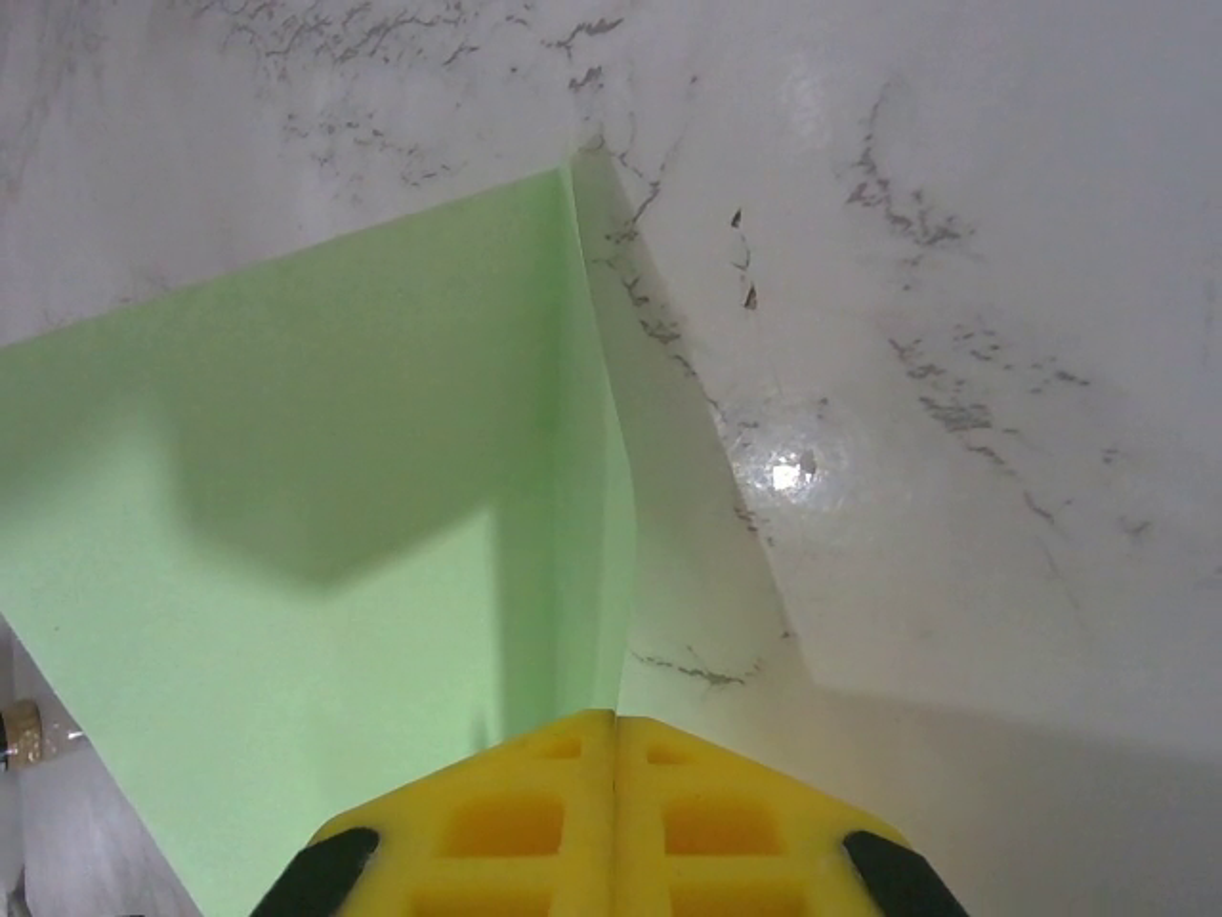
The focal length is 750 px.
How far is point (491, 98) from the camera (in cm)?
12.5
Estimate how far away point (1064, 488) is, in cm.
7.0
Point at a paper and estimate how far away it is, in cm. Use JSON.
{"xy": [319, 524], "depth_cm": 11.1}
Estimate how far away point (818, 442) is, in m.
0.088
